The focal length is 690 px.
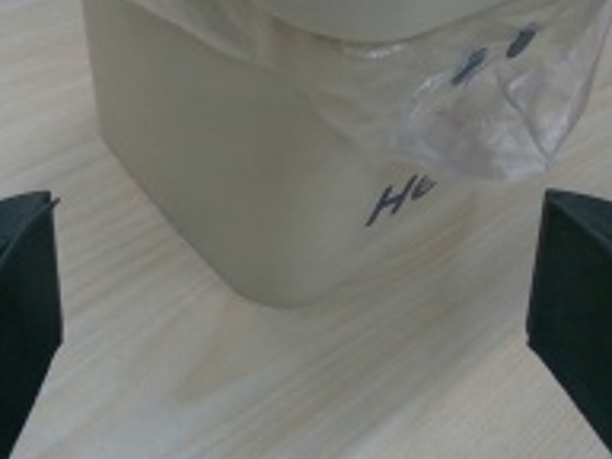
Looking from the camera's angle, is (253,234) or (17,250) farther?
(253,234)

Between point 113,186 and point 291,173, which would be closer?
point 291,173

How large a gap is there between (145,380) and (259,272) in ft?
0.181

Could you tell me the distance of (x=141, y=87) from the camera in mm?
246

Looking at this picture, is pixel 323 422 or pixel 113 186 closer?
pixel 323 422

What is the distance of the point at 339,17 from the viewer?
156mm

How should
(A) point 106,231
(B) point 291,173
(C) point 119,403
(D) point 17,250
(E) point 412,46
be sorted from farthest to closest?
(A) point 106,231
(C) point 119,403
(B) point 291,173
(E) point 412,46
(D) point 17,250

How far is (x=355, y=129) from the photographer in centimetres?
18.6

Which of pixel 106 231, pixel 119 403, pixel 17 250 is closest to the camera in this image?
pixel 17 250

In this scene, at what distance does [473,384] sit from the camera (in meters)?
0.261

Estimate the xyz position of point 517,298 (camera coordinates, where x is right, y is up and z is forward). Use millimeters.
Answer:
(85, -27, 290)

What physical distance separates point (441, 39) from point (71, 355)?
16.2cm

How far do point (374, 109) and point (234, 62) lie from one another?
0.139 ft

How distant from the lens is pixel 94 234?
0.898ft

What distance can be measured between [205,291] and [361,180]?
0.083 meters

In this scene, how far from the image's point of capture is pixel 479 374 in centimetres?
26.4

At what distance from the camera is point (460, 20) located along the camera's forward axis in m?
0.175

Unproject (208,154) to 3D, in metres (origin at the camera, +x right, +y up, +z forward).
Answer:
(-0.033, 0.025, 0.231)

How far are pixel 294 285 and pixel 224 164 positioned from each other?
0.056 meters

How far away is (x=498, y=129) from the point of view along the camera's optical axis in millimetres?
215

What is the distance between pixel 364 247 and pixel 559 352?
6.59 inches

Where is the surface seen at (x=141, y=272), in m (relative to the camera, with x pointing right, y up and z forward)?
(-0.064, -0.017, 0.266)

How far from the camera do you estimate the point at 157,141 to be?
25.8 cm
